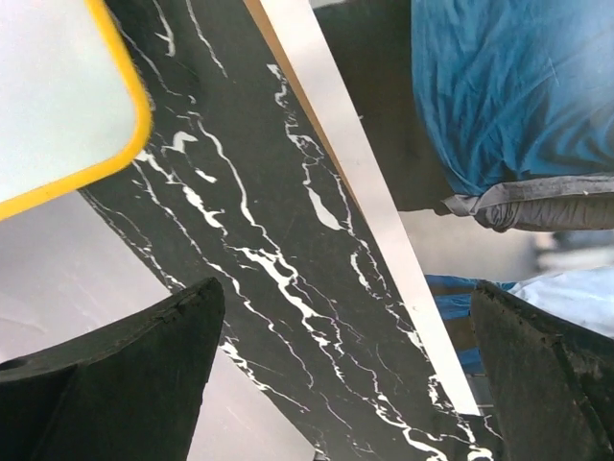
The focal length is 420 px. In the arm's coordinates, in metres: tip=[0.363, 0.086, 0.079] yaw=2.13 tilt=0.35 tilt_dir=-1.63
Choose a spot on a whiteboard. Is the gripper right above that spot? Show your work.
Whiteboard: pixel (30, 96)
Spot straight below the gripper: (379, 203)
Error right in the picture ≈ -0.118 m
Error up in the picture ≈ 0.054 m
Picture right, in the arm's axes = (cos(yaw), sin(yaw)) = (cos(2.13), sin(2.13)) = (-0.531, 0.848)
Picture up, in the arm's axes = (-sin(yaw), cos(yaw)) = (-0.848, -0.531)
Move = error right · picture right + error up · picture up = -0.118 · (-0.531, 0.848) + 0.054 · (-0.848, -0.531) = (0.017, -0.129) m
Goal = tip + move = (0.363, 0.086) + (0.017, -0.129) = (0.380, -0.043) m
Distance to move = √(0.017² + (-0.129)²) = 0.130 m
Lined up (within 0.02 m)? 0.130 ≥ 0.02, so no
